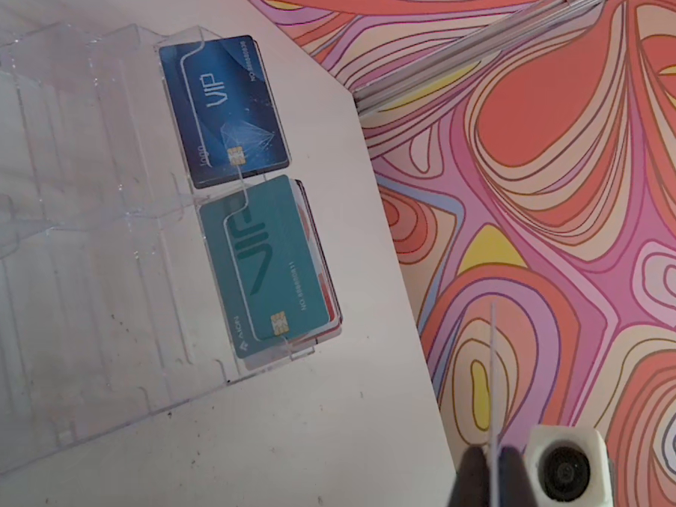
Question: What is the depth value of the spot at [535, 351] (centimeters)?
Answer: 73.0cm

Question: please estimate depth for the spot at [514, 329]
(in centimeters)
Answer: 75.1cm

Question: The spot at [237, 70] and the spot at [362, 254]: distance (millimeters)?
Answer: 368mm

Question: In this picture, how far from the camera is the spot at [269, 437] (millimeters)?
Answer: 424mm

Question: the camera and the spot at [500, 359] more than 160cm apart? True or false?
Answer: false

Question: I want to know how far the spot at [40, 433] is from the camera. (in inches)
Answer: 11.7in

